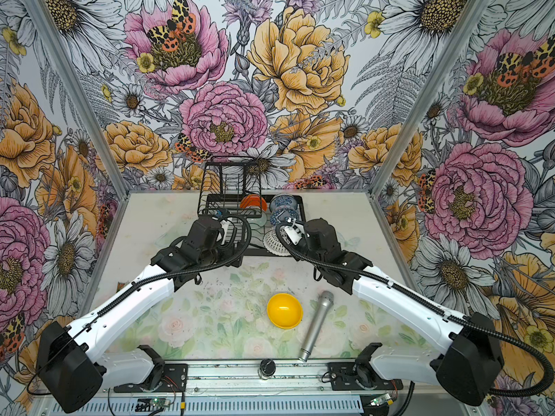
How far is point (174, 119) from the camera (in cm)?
99.9
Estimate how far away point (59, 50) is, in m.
0.792
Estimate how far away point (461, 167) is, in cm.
79.3
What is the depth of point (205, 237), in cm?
58.2
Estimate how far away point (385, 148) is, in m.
1.105
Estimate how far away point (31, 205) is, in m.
0.722
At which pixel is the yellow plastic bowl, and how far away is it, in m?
(284, 311), 0.856 m
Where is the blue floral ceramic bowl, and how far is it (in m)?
(282, 199), 1.132 m
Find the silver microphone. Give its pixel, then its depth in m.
(326, 299), 0.865 m
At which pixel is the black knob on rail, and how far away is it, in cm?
(267, 366), 68.5 cm
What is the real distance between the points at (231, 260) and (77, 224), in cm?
59.5
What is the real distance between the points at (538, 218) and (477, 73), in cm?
43.3
